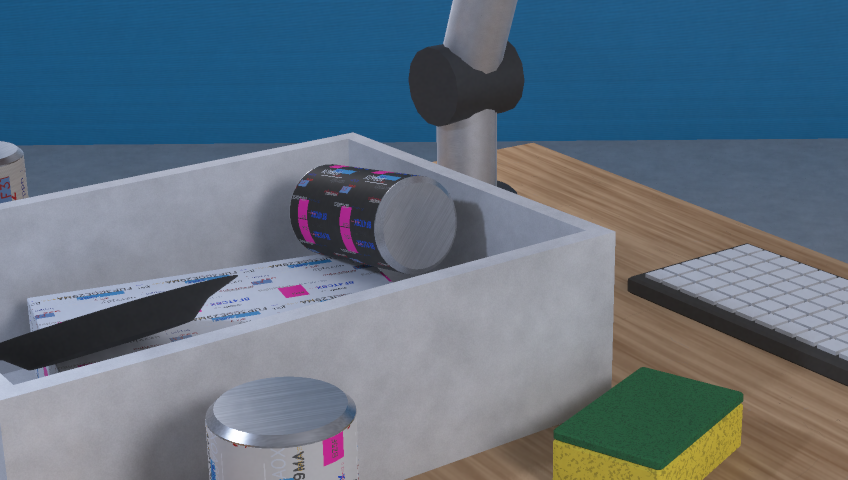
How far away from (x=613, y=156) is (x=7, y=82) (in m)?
1.70

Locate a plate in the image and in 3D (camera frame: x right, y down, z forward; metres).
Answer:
(109, 326), at (-0.172, 0.047, 0.833)

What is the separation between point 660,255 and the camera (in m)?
1.25

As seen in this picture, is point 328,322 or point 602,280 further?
point 602,280

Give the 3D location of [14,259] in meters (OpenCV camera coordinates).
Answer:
(-0.277, 0.013, 1.028)

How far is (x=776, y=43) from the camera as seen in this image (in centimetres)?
416.5

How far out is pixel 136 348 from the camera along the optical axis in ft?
3.09

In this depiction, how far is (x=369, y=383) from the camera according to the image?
86.5cm

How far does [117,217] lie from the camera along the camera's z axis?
1.06 metres

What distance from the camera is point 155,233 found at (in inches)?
42.78

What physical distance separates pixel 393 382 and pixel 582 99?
3.42 m

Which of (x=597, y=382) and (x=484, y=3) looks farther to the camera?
(x=484, y=3)

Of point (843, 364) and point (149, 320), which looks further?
point (843, 364)

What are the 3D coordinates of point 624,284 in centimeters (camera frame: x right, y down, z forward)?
(15.8, 3.5, 119.4)

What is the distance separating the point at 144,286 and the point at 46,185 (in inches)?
119.13

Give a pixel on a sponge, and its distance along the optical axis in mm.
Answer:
(650,431), 873 mm

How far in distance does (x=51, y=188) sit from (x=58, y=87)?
1.481ft

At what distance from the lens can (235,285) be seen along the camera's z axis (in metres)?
1.04

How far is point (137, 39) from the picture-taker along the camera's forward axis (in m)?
4.21
